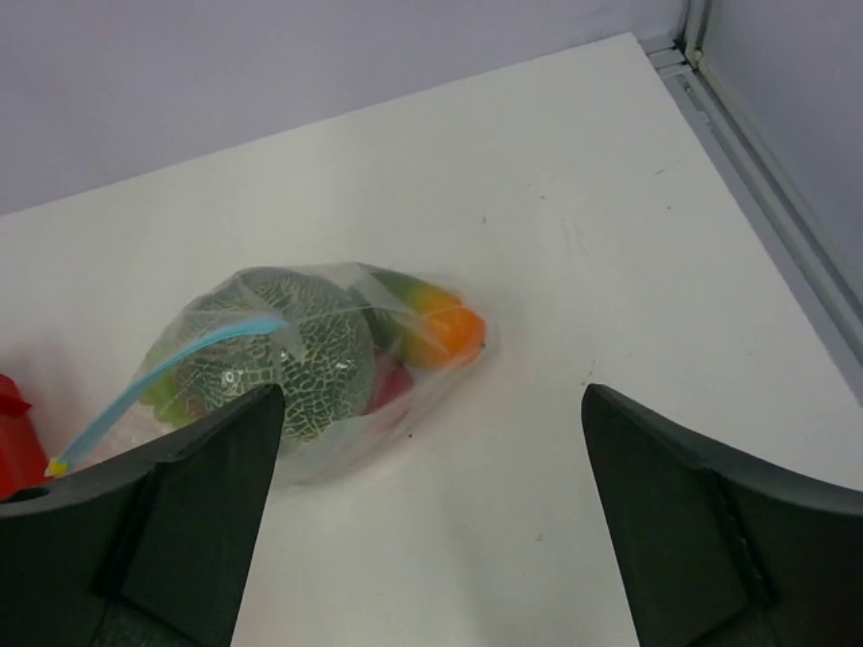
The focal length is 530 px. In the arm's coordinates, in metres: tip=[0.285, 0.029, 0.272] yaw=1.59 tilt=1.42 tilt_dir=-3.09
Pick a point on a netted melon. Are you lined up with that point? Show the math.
Netted melon: at (318, 357)
Going straight down, the gripper lands at: (518, 546)
Error right in the picture: about -0.081 m
Error up in the picture: about 0.069 m
Picture right, in the arm's axes = (cos(yaw), sin(yaw)) = (cos(1.59), sin(1.59)) = (-0.019, 1.000)
Picture up, in the arm's axes = (-sin(yaw), cos(yaw)) = (-1.000, -0.019)
Move = error right * picture right + error up * picture up = -0.081 * (-0.019, 1.000) + 0.069 * (-1.000, -0.019) = (-0.067, -0.082) m
New position = tip + move = (0.285, 0.029) + (-0.067, -0.082) = (0.218, -0.053) m
Length of the move = sqrt((-0.067)^2 + (-0.082)^2) = 0.106 m
Lined up (within 0.02 m)? 0.106 >= 0.02, so no
